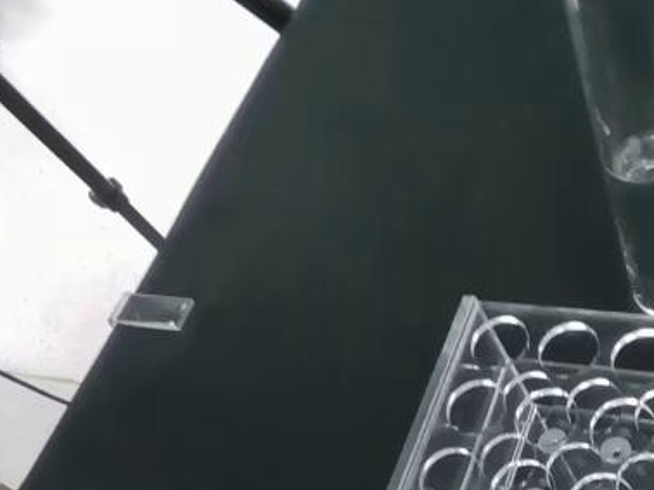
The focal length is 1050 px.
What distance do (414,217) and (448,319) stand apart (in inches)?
2.64

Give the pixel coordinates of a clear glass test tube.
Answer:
[647, 123]

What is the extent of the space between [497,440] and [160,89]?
1.564 metres

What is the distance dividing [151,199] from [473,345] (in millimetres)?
1338

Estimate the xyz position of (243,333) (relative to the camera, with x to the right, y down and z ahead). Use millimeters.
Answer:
(-39, 41, 493)

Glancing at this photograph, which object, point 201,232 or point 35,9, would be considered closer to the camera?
point 201,232

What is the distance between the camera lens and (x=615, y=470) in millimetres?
364

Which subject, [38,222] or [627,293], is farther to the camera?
[38,222]

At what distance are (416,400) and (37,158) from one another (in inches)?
63.95

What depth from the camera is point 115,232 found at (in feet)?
5.591

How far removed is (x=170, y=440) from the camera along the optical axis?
0.469m

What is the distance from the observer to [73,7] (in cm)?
220.2

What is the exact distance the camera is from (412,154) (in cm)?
52.4

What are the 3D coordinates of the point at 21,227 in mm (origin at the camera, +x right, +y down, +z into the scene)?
(-509, -27, 1819)

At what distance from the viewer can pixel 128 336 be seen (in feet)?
1.723

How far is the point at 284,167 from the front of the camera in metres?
0.560

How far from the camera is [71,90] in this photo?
1996 millimetres

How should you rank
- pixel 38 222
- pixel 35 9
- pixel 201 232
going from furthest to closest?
1. pixel 35 9
2. pixel 38 222
3. pixel 201 232
